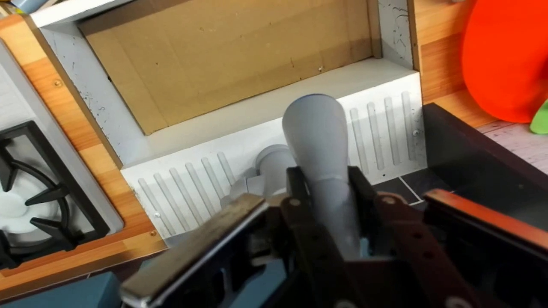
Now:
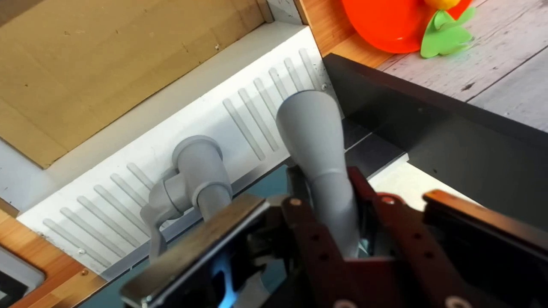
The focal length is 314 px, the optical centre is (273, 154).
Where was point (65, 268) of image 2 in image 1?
[140, 224]
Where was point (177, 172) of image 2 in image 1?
[258, 173]
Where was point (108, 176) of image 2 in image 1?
[199, 158]
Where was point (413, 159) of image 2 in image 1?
hidden
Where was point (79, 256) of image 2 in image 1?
[154, 217]
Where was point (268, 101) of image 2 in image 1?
[357, 132]
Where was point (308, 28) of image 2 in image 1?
[418, 74]
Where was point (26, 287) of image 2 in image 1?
[109, 229]
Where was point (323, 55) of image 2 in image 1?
[424, 103]
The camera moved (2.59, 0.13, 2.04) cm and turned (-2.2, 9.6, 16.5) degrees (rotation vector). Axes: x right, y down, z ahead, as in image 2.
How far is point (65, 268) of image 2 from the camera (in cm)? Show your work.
Match in image 1: (140, 224)
Lens distortion: small
With the camera's turn undone = (140, 224) rotated by (2.2, -9.6, -16.5) degrees = (102, 262)
Disparity in x = 102 − 65 = 37 px
Pixels from centre = 102 − 273 = -171 px
Depth = (focal length × move right − pixels from centre × move ahead) ÷ disparity = (314 × 2.59 − (-171) × 2.04) ÷ 37 = (813.26 − (-348.84)) ÷ 37 = 1162.1 ÷ 37 = 31.4 cm
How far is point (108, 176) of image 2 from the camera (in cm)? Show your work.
Match in image 1: (199, 158)
Lens distortion: small
With the camera's turn undone = (199, 158) rotated by (2.2, -9.6, -16.5) degrees = (144, 176)
Disparity in x = 144 − 108 = 36 px
Pixels from centre = 144 − 273 = -129 px
Depth = (focal length × move right − pixels from centre × move ahead) ÷ disparity = (314 × 2.59 − (-129) × 2.04) ÷ 36 = (813.26 − (-263.16)) ÷ 36 = 1076.42 ÷ 36 = 29.9 cm
